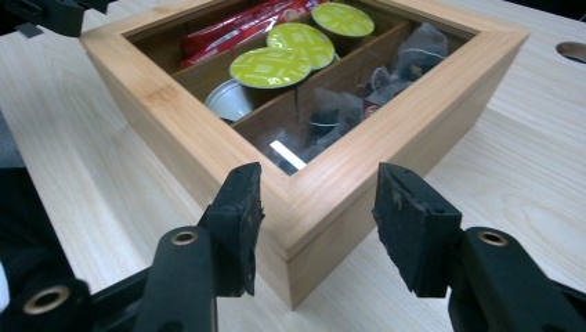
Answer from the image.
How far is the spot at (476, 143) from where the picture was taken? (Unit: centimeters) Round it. Around 26 centimeters.
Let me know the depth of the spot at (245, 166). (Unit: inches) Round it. The depth is 4 inches.
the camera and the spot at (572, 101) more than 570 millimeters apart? No.
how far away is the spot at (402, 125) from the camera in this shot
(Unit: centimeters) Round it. I'd say 15 centimeters.
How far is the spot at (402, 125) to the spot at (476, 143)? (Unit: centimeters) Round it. ~15 centimeters
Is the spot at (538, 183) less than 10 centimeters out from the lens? No.
